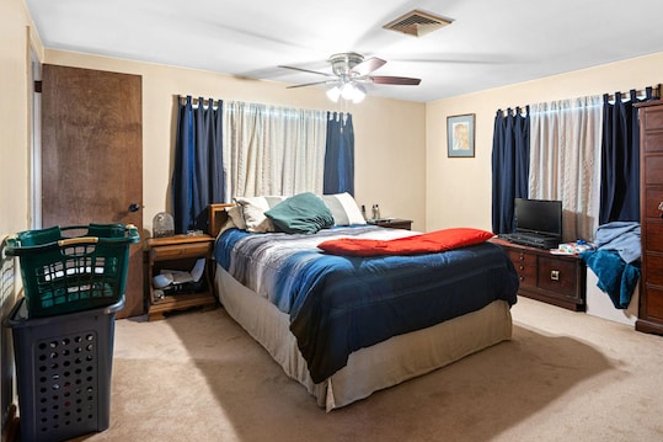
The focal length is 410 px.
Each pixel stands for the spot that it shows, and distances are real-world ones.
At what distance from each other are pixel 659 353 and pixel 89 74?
496 centimetres

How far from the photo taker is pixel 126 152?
3785 millimetres

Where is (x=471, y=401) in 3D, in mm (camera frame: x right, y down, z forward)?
(798, 1026, 2326)

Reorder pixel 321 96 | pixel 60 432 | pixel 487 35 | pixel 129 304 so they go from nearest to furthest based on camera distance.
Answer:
pixel 60 432 → pixel 487 35 → pixel 129 304 → pixel 321 96

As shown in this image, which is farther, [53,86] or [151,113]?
[151,113]

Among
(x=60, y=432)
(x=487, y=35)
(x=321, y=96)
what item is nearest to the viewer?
(x=60, y=432)

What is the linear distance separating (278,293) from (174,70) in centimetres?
275

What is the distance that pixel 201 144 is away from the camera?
4.26 m

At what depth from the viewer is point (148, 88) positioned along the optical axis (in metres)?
4.10

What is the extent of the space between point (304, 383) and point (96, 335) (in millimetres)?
1149

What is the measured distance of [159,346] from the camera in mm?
3233

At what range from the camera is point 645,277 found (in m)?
3.27

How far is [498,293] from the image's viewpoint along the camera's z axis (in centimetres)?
298

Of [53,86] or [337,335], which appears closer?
[337,335]

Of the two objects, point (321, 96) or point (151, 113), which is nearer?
point (151, 113)

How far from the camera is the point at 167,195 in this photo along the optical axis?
4.27 meters

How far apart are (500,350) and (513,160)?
103 inches

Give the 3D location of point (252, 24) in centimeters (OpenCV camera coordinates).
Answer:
(-57, -143, 302)

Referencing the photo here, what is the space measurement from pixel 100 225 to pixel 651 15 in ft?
12.8

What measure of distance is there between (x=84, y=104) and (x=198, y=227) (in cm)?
148

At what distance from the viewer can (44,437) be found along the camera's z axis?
205 centimetres

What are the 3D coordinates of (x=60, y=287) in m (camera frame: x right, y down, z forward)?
(-1.28, 0.31, 2.04)

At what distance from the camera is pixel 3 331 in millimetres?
2067
